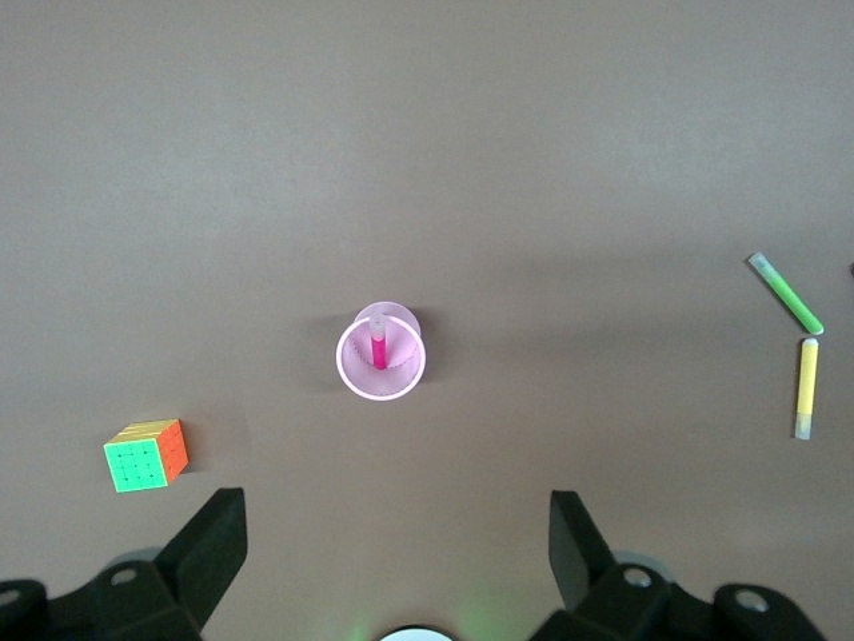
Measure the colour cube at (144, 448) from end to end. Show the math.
Real size ≈ 8.0 cm
Edges: (139, 423), (153, 487)
Size in the image = √((153 − 139)² + (487 − 423)²) = 66 px
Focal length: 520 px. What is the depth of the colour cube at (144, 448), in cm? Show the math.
Distance = focal length × real size / size in the image = 520 × 8.0 / 66 = 63.0 cm
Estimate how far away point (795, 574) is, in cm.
71.2
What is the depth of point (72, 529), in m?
0.663
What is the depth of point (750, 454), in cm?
67.1
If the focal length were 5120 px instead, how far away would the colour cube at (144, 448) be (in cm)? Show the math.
Distance = focal length × real size / size in the image = 5120 × 8.0 / 66 = 620.6 cm
